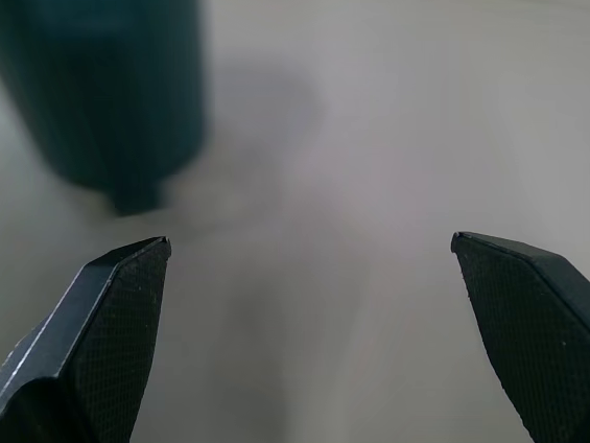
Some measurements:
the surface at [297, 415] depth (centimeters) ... 10.9
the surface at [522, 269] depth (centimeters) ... 7.5
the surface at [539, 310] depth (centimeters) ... 7.1
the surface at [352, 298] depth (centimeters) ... 12.9
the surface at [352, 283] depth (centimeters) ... 13.1
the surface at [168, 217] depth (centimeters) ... 14.3
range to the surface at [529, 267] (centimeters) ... 7.4
